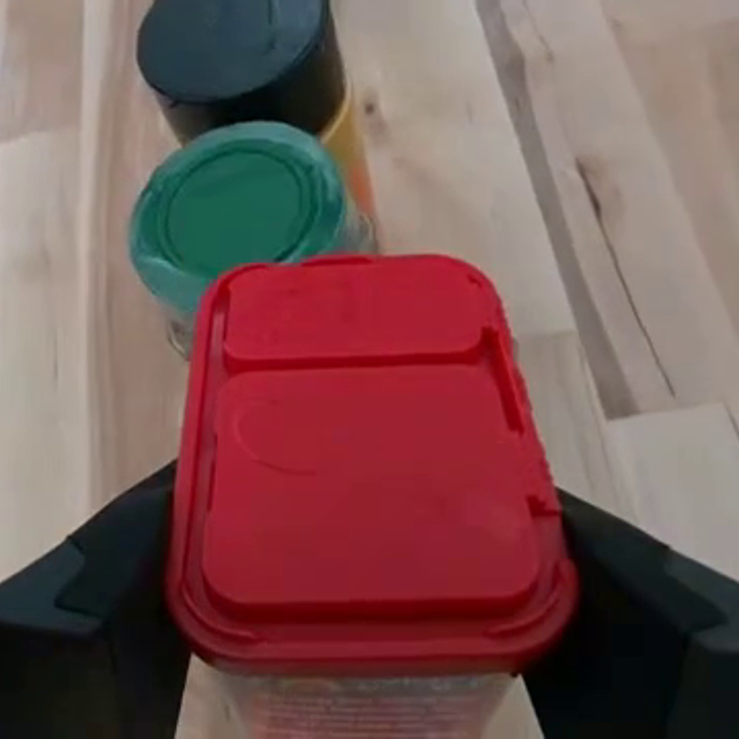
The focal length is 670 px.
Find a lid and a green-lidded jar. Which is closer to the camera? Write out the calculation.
Lid: at (368, 551), depth ~ 7.3 cm
Green-lidded jar: at (245, 204), depth ~ 13.5 cm
Comparison: 7.3 < 13.5
Closer: lid
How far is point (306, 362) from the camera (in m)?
0.091
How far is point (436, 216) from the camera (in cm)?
24.2
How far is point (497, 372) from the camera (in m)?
0.090
